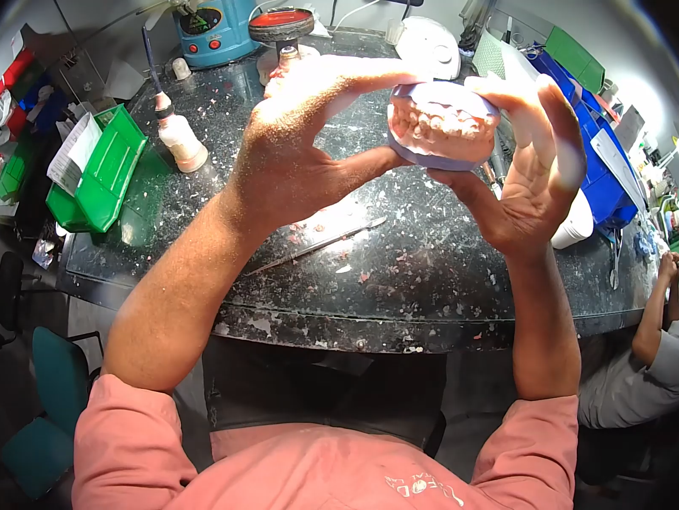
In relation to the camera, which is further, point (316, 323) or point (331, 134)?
point (331, 134)

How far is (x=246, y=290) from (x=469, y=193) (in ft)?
0.707

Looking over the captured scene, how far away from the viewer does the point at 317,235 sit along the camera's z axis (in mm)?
270

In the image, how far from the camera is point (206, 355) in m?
0.485

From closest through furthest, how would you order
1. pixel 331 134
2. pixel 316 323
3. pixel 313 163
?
pixel 313 163, pixel 316 323, pixel 331 134

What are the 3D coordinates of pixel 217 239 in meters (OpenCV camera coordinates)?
(-0.086, -0.011, 0.169)

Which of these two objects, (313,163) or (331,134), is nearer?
(313,163)

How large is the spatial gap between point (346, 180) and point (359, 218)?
4.96 inches

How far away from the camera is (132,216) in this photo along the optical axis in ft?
0.865

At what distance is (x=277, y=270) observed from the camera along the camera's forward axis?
0.842ft

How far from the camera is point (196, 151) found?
26.9 centimetres

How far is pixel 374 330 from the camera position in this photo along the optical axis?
0.814ft

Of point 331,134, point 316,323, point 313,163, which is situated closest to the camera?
point 313,163

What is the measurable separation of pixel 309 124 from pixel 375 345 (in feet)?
0.670

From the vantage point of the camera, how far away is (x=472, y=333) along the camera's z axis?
0.822ft

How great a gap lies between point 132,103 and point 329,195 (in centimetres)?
51.5

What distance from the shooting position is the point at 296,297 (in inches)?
9.89

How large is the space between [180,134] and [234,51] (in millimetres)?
252

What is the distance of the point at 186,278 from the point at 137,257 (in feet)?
0.498

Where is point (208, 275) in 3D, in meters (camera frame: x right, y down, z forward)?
(-0.097, 0.015, 0.176)

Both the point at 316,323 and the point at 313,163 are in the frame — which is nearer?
the point at 313,163

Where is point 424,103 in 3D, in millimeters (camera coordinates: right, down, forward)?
(44, -77, 112)

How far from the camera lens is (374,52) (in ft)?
1.257
